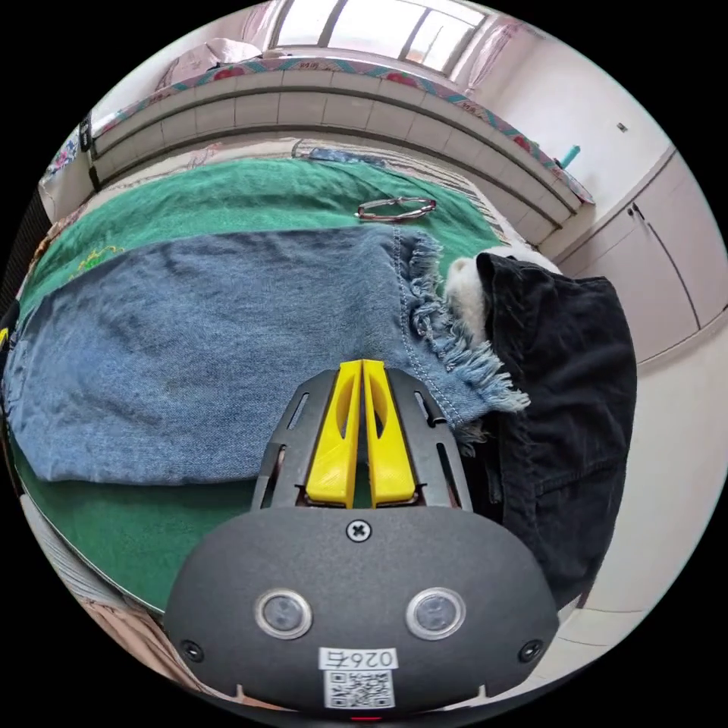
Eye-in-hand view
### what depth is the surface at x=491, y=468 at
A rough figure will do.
155 millimetres

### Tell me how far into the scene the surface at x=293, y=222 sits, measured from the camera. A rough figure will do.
254 millimetres

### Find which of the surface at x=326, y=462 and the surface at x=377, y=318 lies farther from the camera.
the surface at x=377, y=318

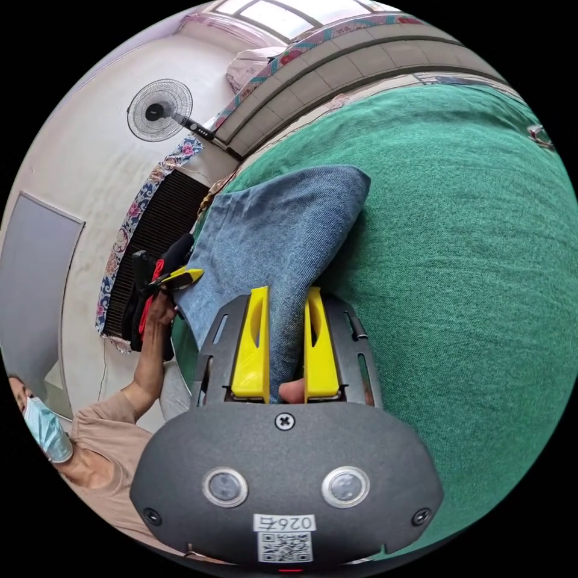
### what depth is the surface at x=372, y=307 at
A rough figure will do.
124 millimetres

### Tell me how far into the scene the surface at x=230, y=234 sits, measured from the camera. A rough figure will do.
285 millimetres

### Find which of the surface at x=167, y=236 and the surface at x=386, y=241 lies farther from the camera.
the surface at x=167, y=236

